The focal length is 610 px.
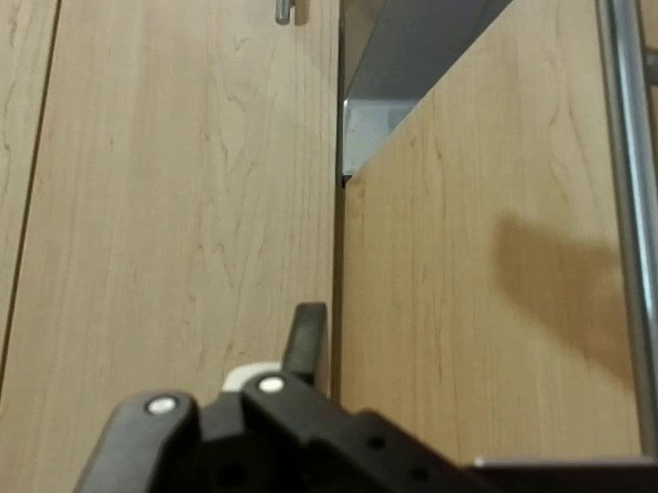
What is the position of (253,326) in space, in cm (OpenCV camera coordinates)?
(-5.7, 6.1, 47.3)

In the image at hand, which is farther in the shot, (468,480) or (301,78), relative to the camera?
(301,78)

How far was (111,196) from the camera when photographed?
520 mm

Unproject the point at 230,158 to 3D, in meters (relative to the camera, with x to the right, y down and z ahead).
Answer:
(-0.081, -0.072, 0.519)

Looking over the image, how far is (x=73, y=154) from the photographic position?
0.536 m

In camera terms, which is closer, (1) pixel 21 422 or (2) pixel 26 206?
(1) pixel 21 422

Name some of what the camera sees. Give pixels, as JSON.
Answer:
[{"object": "steel bar handle", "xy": [635, 172]}]

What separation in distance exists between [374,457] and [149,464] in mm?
34

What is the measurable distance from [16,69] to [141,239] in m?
0.203

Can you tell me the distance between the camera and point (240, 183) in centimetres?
51.1

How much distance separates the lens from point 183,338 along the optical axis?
477 millimetres

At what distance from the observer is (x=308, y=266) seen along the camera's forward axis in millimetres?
483

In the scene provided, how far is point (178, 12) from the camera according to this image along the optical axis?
0.568 metres

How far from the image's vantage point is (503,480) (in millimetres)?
88

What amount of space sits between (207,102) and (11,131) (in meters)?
0.167

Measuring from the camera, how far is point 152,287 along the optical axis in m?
0.492

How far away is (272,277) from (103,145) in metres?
0.187

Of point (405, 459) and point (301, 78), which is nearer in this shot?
point (405, 459)
